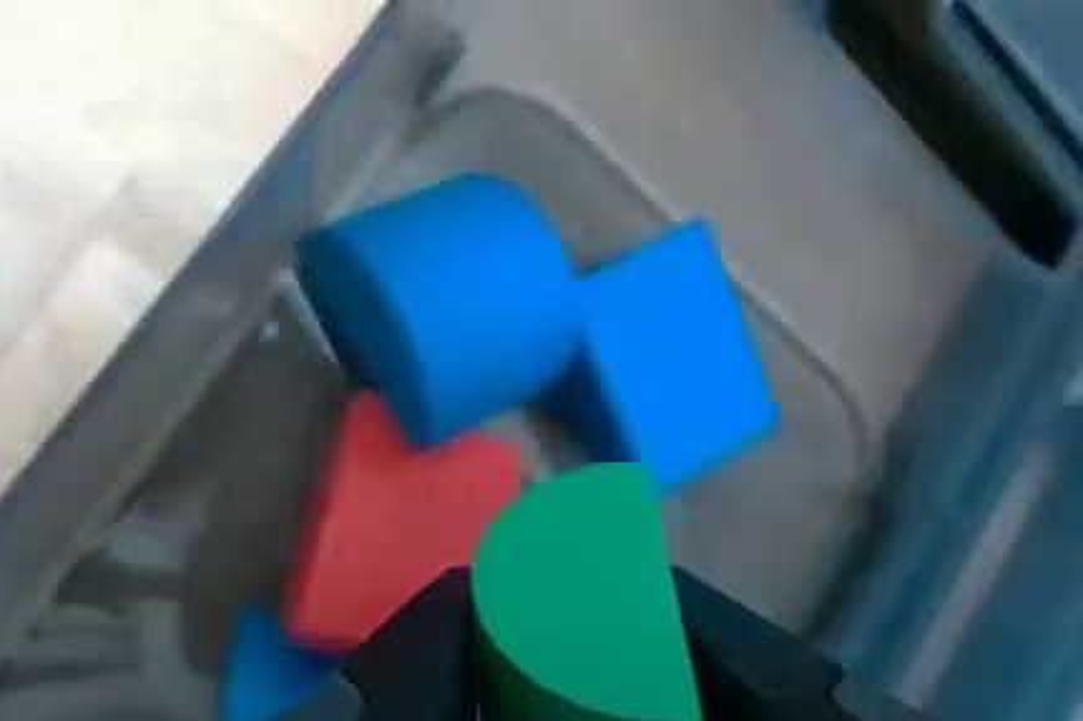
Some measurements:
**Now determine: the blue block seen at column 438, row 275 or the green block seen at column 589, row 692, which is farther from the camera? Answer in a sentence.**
Of the blue block seen at column 438, row 275 and the green block seen at column 589, row 692, the camera is farther from the blue block.

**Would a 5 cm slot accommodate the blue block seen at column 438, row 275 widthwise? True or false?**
true

